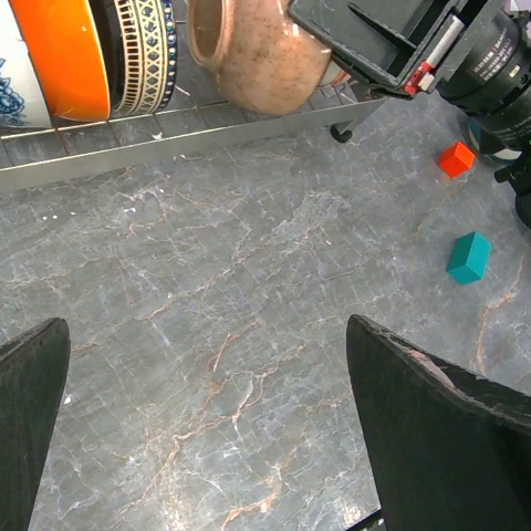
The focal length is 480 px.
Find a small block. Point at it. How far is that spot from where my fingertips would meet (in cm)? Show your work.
Where the fingertips would meet: at (205, 326), depth ~ 14.9 cm
Small block: at (469, 257), depth ~ 48.7 cm
Forward = object depth - fingertip depth = 48.7 - 14.9 = 33.8 cm
Right of the fingertips ~ 26.6 cm
Down from the fingertips ~ -2.9 cm
Total distance = sqrt(forward**2 + right**2 + down**2) = sqrt(33.8**2 + 26.6**2 + (-2.9)**2) = 43.1 cm
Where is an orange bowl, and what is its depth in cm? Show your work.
Location: (56, 21)
Edges: (35, 67), (100, 45)
Apparent size = sqrt((100 - 35)**2 + (67 - 45)**2) = 69 px
Actual size ~ 3.7 cm
Distance from the camera = focal length * actual size / apparent size = 480 * 3.7 / 69 = 25.7 cm
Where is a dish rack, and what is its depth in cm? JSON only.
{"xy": [95, 154], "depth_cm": 32.7}
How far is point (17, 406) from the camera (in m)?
0.107
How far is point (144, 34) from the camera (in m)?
0.280
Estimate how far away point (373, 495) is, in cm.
38.4
